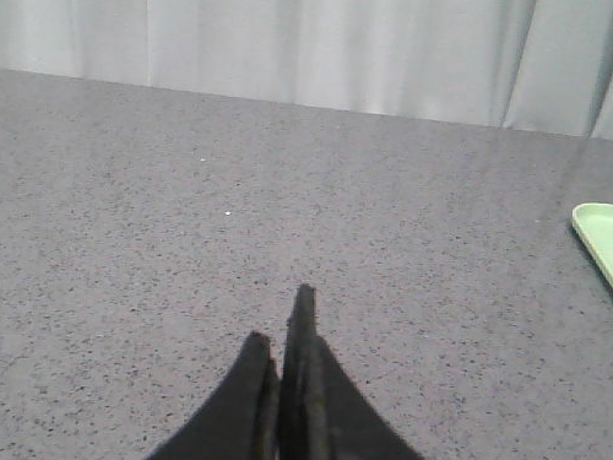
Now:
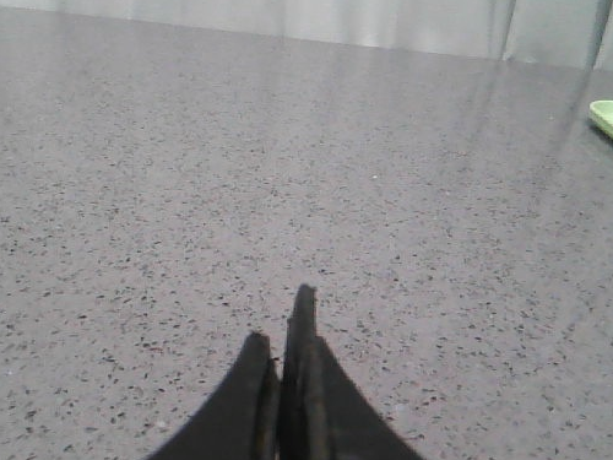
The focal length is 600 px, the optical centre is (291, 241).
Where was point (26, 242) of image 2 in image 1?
[60, 415]
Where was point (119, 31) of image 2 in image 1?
[139, 103]
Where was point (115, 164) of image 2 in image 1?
[135, 307]
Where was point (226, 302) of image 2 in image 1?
out of view
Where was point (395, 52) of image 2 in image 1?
[399, 120]
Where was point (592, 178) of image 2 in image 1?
[560, 308]
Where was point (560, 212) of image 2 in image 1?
[523, 358]
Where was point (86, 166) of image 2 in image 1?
[109, 310]
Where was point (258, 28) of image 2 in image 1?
[270, 94]
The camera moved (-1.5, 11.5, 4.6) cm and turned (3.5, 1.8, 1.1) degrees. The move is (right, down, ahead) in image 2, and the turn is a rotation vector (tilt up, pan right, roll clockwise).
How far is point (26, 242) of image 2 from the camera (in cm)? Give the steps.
Same point in image 1: (60, 415)
Lens distortion: small
Without the rotation = (60, 415) rotated by (-3.5, -1.8, -1.1) degrees = (37, 463)
Parallax in y = 463 - 242 = 221 px
Pixels from centre = 463 - 241 = 222 px
Depth = (focal length * move down - pixels from centre * move ahead) / parallax = (600 * 11.5 - 222 * 4.6) / 221 = (6900 - 1021.2) / 221 = 5878.8 / 221 = 26.6 cm
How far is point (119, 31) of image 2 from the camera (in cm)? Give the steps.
Same point in image 1: (139, 103)
Lens distortion: small
Without the rotation = (139, 103) rotated by (-3.5, -1.8, -1.1) degrees = (118, 143)
Parallax in y = 143 - 31 = 112 px
Pixels from centre = 143 - 241 = -98 px
Depth = (focal length * move down - pixels from centre * move ahead) / parallax = (600 * 11.5 - (-98) * 4.6) / 112 = (6900 - (-450.8)) / 112 = 7350.8 / 112 = 65.6 cm
